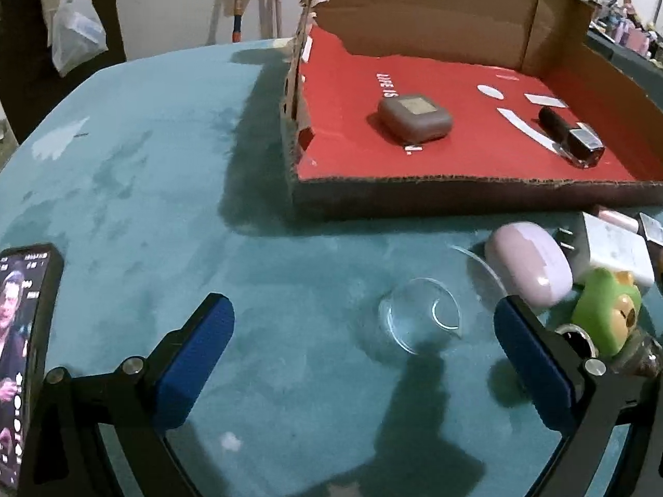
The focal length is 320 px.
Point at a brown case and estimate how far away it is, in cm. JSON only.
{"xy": [415, 118], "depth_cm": 22.0}
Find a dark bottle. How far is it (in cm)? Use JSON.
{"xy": [573, 135], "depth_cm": 23.6}
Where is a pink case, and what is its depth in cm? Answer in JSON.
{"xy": [529, 262], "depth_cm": 13.9}
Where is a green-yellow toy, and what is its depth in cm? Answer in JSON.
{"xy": [607, 309], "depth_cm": 11.3}
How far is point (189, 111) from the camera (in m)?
0.249
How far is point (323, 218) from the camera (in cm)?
17.4
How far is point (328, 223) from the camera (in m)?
0.175
